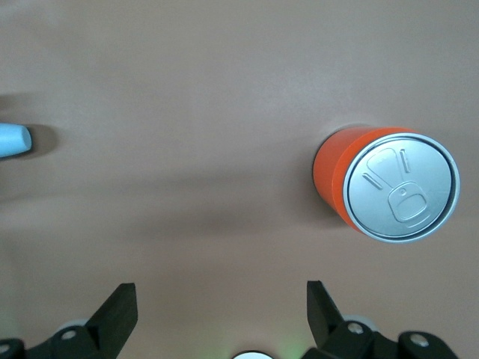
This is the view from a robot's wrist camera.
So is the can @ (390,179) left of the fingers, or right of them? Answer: I'm going with right.
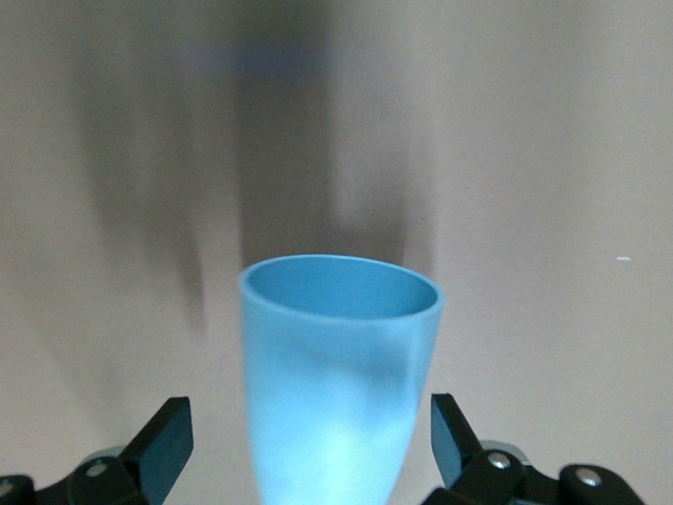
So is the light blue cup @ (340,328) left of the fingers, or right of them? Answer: I'm going with right.
